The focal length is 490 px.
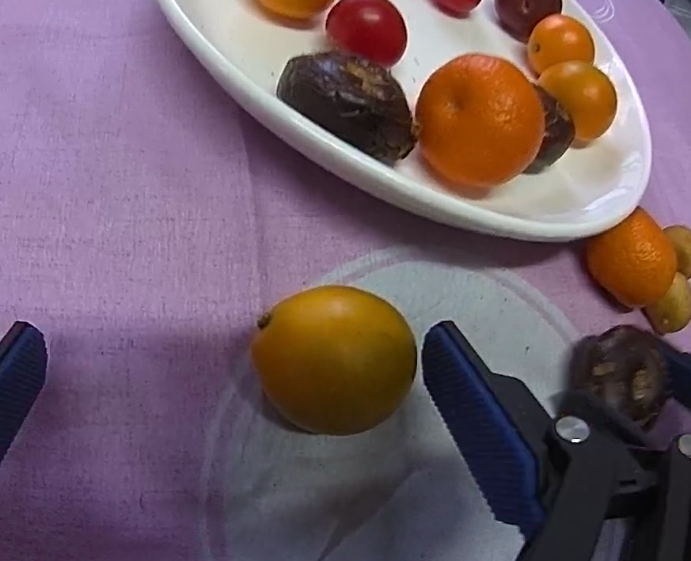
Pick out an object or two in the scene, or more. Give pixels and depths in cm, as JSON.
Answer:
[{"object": "white oval ceramic plate", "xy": [209, 47], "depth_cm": 12.1}, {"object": "smooth yellow-orange round fruit", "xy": [333, 358], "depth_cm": 11.0}]

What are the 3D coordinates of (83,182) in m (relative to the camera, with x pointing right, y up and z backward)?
(-0.081, 0.029, -0.133)

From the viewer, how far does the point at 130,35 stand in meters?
0.161

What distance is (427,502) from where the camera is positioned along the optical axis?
133 millimetres

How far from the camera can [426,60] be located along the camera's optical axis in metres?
0.204

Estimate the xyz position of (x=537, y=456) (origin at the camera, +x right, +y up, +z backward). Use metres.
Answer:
(0.035, -0.031, -0.077)

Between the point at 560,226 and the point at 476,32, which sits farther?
the point at 476,32

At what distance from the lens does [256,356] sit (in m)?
0.115

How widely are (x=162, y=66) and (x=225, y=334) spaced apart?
0.105 m

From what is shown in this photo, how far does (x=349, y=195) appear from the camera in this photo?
0.163 metres

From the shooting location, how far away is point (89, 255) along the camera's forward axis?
126 mm

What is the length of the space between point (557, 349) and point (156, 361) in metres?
0.138

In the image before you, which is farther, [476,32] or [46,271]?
[476,32]

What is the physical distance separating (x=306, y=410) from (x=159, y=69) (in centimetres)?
13.3

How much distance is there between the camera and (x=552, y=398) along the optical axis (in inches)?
6.36

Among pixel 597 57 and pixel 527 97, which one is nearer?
pixel 527 97

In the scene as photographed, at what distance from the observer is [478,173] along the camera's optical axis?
6.05 inches

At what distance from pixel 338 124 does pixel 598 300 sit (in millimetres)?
134
